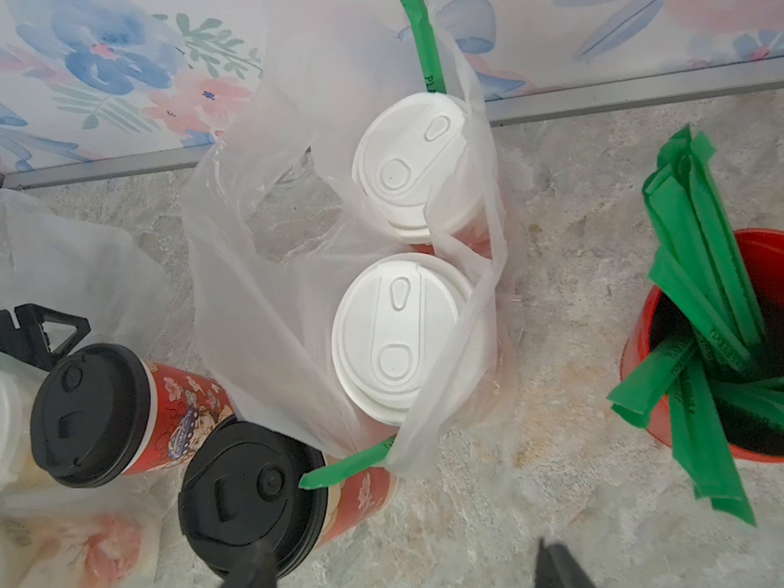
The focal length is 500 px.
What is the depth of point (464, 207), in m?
0.283
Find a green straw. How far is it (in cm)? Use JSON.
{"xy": [434, 75], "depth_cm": 28.9}
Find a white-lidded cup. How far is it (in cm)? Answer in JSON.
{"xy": [410, 152], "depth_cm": 29.1}
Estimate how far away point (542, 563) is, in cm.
9.0
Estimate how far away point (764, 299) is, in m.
0.305
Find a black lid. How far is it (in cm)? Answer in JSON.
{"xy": [93, 396], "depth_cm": 32.2}
